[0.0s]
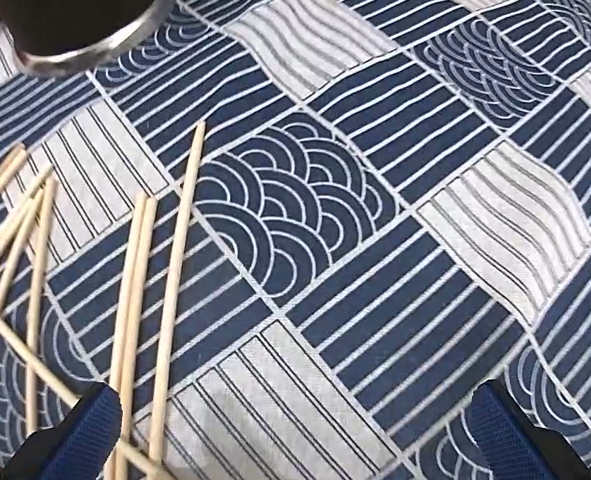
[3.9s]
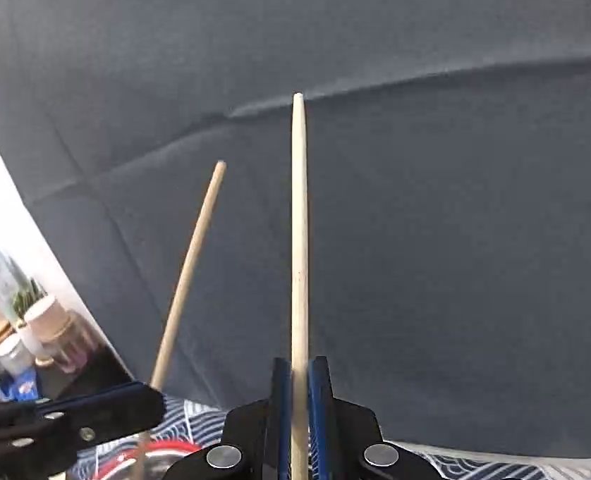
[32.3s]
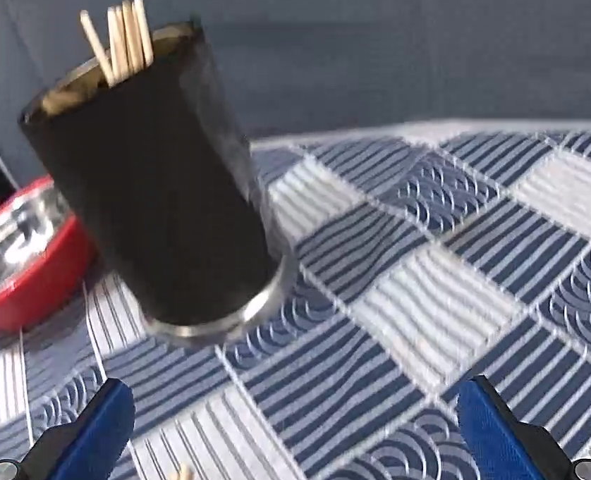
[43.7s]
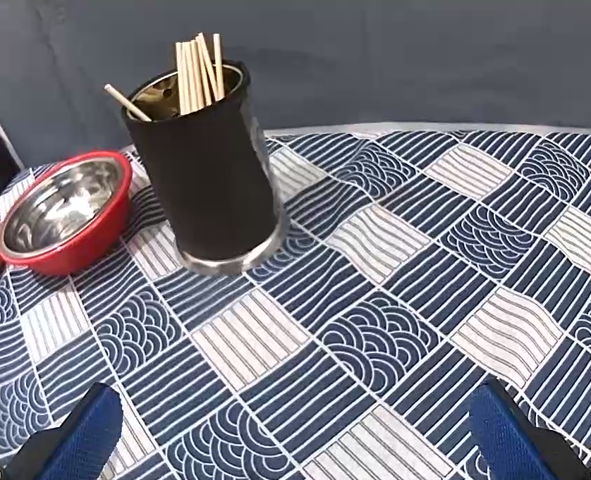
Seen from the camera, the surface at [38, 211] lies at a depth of 0.471 meters.
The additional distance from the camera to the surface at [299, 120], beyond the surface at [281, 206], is 0.104 meters.
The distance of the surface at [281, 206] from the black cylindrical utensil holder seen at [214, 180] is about 0.104 meters.
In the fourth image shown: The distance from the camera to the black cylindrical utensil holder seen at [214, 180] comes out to 0.341 meters.
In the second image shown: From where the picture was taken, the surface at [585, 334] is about 0.215 meters away.
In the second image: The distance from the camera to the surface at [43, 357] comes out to 0.576 meters.
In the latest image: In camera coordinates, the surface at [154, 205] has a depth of 0.490 meters.
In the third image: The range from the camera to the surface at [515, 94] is 0.312 meters.
